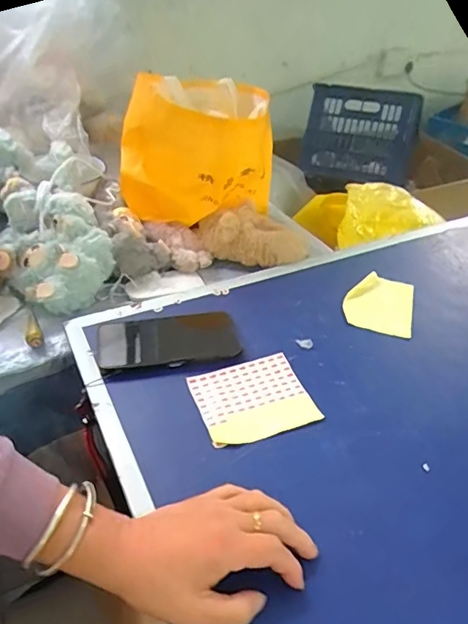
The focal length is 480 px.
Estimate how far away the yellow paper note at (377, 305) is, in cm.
67.3
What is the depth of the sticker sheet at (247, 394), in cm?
52.6
